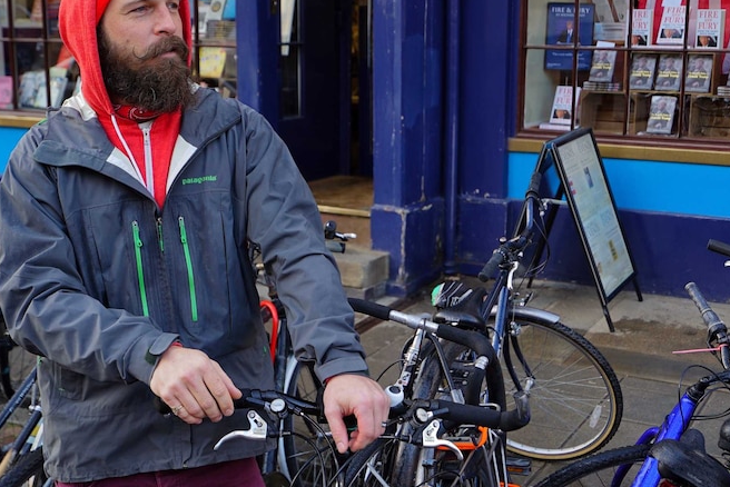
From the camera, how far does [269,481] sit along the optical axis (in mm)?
3420

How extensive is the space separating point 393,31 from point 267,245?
440 centimetres

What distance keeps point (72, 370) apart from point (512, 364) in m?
2.67

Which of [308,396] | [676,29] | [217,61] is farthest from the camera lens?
[217,61]

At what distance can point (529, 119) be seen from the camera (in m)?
6.76

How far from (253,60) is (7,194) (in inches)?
203

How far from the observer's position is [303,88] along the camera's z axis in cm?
798

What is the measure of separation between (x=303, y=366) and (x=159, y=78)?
1855mm

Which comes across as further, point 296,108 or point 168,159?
point 296,108

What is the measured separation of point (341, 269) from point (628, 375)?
201 cm

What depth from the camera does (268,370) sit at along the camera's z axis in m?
2.39

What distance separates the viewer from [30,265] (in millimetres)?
2051

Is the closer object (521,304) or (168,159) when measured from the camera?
(168,159)

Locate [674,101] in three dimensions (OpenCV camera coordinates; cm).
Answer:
(197, -90, 630)

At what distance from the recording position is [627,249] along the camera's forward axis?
6.21 meters

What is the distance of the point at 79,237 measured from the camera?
215 cm

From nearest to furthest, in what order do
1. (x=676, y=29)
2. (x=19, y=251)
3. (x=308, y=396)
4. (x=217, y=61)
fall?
(x=19, y=251)
(x=308, y=396)
(x=676, y=29)
(x=217, y=61)

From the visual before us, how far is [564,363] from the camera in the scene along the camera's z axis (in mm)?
4470

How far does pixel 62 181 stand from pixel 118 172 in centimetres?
12

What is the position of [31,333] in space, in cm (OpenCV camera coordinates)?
(-67, 18, 203)

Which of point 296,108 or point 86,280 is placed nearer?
point 86,280

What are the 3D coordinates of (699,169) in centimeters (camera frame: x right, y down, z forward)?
(207, -46, 615)

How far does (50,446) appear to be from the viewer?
2233 mm
